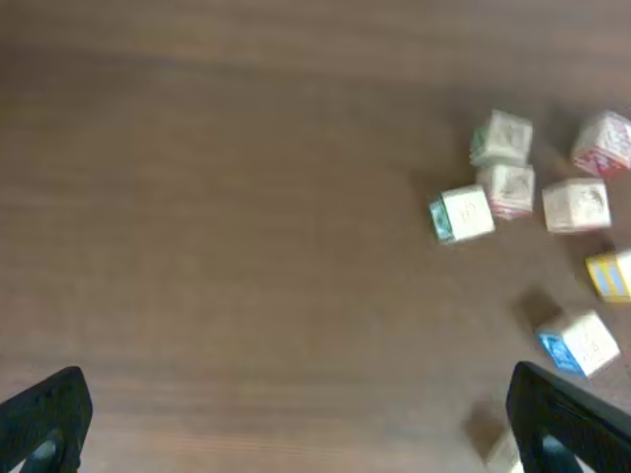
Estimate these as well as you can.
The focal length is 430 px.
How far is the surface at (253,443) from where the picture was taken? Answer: 0.292 m.
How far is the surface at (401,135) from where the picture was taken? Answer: 0.338 m.
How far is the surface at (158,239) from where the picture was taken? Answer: 0.310 m.
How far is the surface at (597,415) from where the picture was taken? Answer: 0.073 m.
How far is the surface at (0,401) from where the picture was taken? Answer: 0.283 m.
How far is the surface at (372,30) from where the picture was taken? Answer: 0.352 m.
